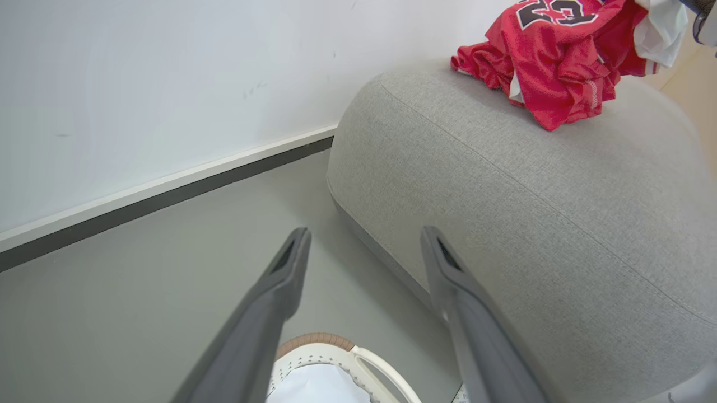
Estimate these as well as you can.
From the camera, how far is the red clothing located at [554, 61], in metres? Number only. 0.314
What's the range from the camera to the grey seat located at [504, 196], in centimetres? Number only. 31.4
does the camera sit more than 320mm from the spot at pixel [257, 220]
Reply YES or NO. YES
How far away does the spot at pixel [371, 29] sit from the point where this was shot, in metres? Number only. 0.620
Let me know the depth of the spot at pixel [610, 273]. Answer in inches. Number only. 10.7
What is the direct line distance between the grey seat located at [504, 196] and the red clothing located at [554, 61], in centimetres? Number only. 17.4
